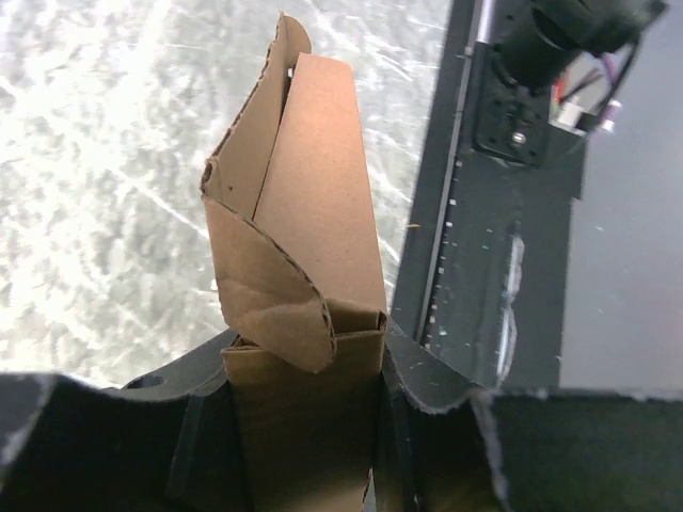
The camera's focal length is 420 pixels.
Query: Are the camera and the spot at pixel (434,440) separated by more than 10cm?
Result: no
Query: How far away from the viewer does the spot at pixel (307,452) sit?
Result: approx. 9.3cm
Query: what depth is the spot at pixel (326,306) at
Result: approx. 7.7cm
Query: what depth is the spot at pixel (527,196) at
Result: approx. 37.3cm
